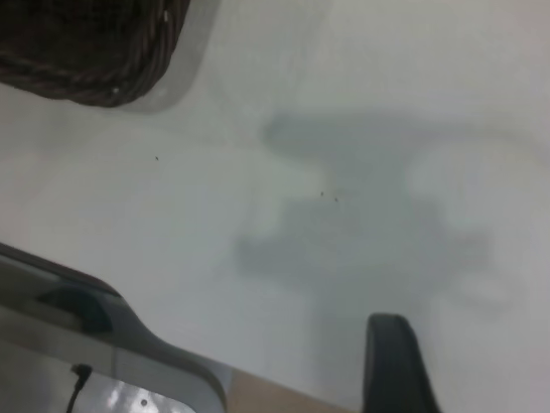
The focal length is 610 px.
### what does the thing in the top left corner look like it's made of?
dark woven wicker or rattan

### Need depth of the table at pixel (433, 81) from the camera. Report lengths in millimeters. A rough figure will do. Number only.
380

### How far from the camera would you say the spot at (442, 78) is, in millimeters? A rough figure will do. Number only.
380

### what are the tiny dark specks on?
the pale, whitish surface

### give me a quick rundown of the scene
Mostly a bare, pale surface with a soft shadow across it and a few tiny dark specks. Part of a dark woven container shows at the top left, and a grey plastic-looking object with a dark cable is at the bottom left. A blurry dark finger, probably the gripper's, pokes in at the bottom.

